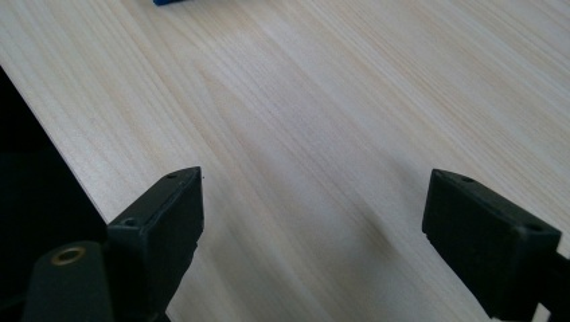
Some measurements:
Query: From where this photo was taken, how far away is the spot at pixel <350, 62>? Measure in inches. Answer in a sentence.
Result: Measured from the camera, the spot at pixel <350, 62> is 6 inches away.
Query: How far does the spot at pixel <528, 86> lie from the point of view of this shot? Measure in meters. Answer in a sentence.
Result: From the viewpoint of this photo, the spot at pixel <528, 86> is 0.15 meters away.
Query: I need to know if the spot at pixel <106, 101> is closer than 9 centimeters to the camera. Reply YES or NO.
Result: NO
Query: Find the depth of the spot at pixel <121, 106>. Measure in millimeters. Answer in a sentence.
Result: The spot at pixel <121, 106> lies at roughly 129 millimeters from the camera.
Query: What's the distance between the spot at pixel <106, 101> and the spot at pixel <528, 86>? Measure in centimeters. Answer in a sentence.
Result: The real-world distance between the spot at pixel <106, 101> and the spot at pixel <528, 86> is approximately 21 centimeters.
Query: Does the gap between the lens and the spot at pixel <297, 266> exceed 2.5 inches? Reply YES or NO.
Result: YES
